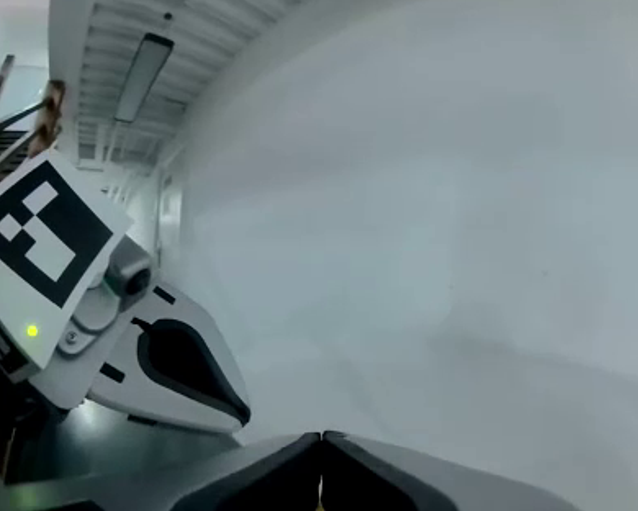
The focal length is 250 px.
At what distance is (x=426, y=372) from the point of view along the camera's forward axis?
67.0cm

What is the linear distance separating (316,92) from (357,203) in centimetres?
71.7

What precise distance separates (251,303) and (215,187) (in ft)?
3.121

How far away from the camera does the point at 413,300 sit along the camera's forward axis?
30.16 inches

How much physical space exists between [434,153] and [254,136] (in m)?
1.155

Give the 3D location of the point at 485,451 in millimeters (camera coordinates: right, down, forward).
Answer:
(486, 545, 486)

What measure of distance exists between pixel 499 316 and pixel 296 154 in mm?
1127

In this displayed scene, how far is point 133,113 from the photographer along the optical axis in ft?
6.355

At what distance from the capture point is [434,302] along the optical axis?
72.0 cm

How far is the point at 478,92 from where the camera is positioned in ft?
2.307

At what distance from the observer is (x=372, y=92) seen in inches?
39.00

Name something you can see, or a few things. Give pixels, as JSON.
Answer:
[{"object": "strip light", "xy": [144, 74]}]

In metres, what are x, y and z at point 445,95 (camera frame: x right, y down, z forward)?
(0.442, -0.590, 0.780)

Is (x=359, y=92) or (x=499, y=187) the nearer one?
(x=499, y=187)

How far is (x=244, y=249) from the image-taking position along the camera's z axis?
138.2cm

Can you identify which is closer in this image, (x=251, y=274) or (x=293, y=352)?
(x=293, y=352)

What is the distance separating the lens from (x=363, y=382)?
790mm

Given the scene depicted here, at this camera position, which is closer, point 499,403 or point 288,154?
point 499,403
